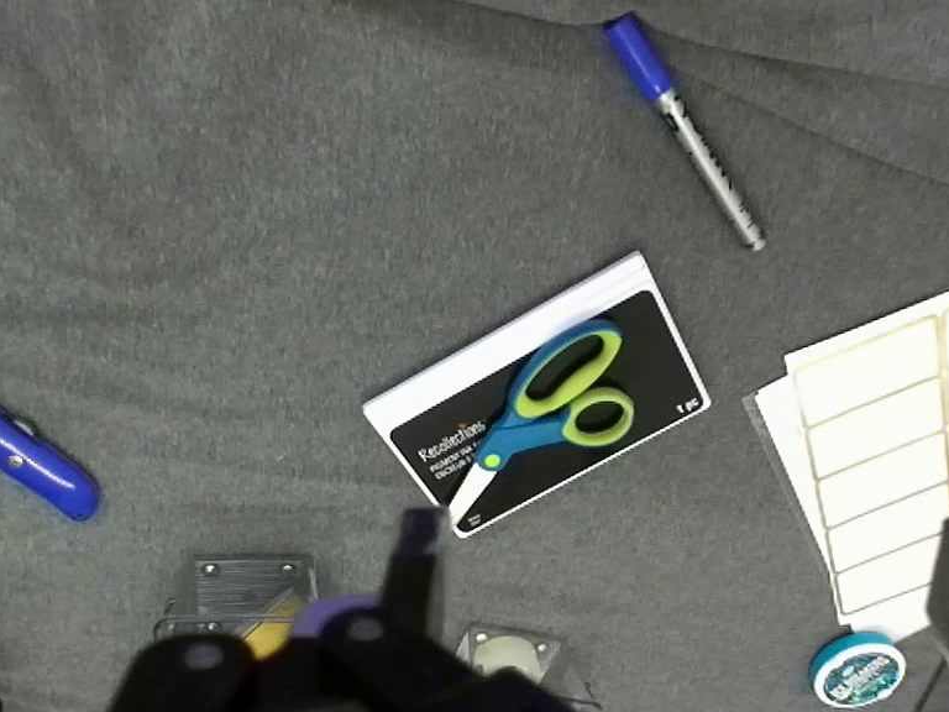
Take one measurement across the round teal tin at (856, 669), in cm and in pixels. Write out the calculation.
Physical size ≈ 8.4 cm
Endpoints: (810, 685), (902, 654)
Size in pixels = √((902 - 810)² + (685 - 654)²) = 97 px
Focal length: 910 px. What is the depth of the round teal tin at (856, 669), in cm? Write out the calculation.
Depth = focal length × physical size / size in pixels = 910 × 8.4 / 97 = 78.8 cm
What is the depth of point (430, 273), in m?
0.55
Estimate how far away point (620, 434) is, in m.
0.59
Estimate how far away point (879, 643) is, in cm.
76.7
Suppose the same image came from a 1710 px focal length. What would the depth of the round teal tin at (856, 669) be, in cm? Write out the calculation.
Depth = focal length × physical size / size in pixels = 1710 × 8.4 / 97 = 148.1 cm
